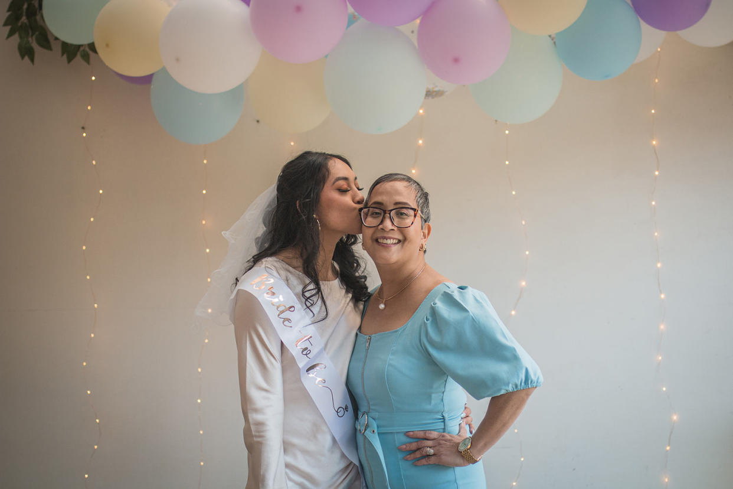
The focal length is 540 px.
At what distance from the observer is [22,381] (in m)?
2.31

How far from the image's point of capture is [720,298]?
236 cm

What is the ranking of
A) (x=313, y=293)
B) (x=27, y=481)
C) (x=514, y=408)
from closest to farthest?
(x=514, y=408), (x=313, y=293), (x=27, y=481)

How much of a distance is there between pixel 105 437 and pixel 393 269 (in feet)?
5.31

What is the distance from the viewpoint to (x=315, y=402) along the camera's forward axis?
57.1 inches

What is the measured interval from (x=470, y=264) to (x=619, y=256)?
0.66 m

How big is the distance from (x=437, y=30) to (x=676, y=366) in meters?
1.81

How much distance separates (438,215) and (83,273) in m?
1.57

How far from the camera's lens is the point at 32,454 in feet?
7.55

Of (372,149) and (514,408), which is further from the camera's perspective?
(372,149)

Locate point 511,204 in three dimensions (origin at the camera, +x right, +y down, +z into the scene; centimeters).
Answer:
(65, -18, 240)

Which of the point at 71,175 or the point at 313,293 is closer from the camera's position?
the point at 313,293

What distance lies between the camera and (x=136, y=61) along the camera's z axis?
1.73 m

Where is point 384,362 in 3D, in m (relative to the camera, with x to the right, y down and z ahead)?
(0.05, 0.31, 1.40)

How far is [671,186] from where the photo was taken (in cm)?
240

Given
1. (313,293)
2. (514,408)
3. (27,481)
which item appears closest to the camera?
(514,408)

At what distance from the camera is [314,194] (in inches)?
63.4

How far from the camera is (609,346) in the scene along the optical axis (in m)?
2.37

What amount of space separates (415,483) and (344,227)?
2.41 ft

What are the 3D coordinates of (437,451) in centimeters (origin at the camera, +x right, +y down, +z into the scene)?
(18, 53, 137)

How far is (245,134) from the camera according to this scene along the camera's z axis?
7.83 ft

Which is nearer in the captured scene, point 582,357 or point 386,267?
point 386,267

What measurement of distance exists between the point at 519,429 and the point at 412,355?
1.23 m
